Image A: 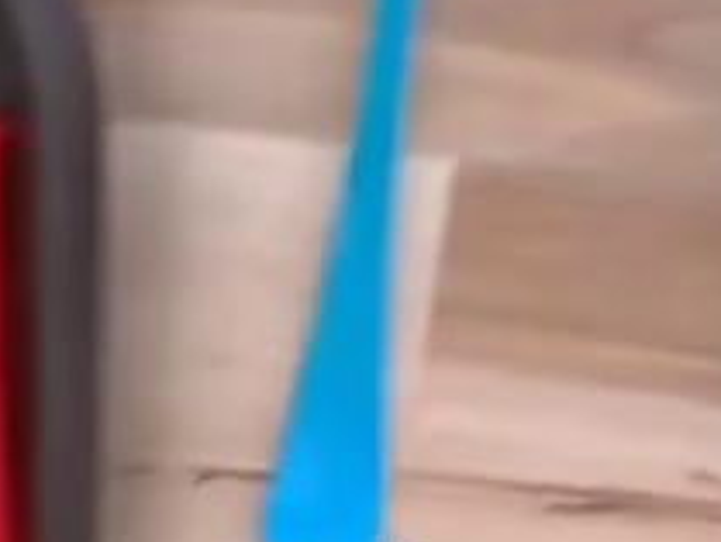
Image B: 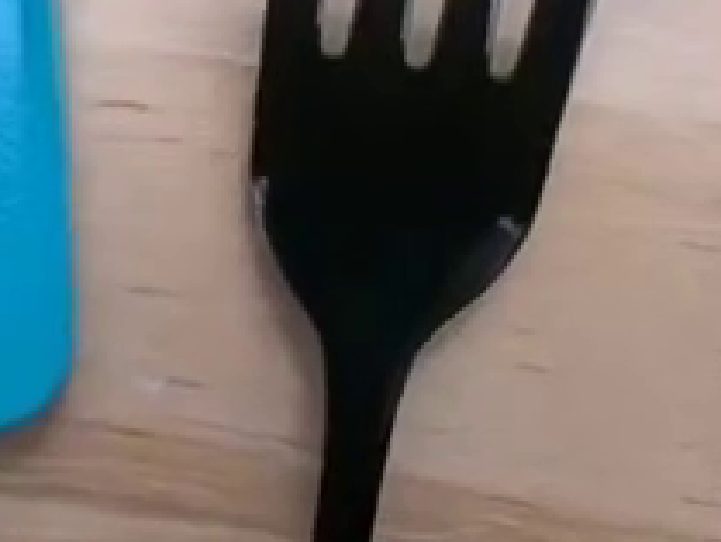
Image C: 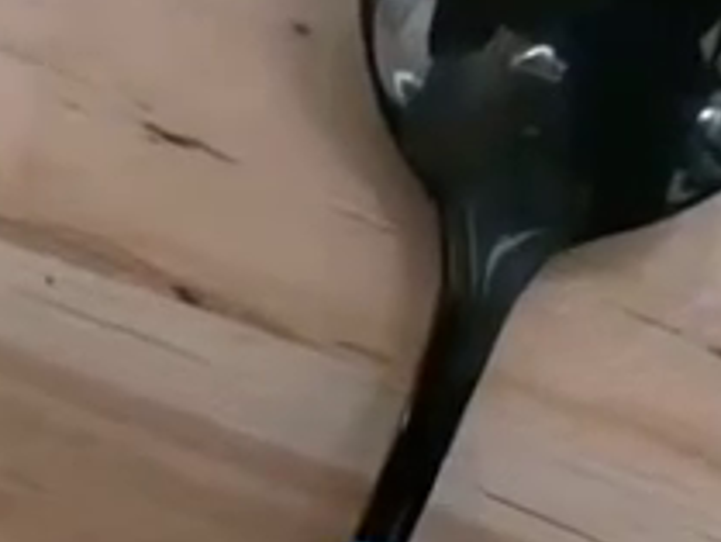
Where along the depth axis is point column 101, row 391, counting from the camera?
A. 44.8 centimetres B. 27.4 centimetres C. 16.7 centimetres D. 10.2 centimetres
D
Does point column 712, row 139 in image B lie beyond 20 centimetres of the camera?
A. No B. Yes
A
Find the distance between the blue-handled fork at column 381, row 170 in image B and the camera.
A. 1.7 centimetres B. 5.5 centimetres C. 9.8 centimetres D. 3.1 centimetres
C
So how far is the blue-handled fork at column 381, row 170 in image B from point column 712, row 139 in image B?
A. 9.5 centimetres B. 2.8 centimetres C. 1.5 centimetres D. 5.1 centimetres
B
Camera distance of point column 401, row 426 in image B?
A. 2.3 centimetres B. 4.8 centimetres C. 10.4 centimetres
C
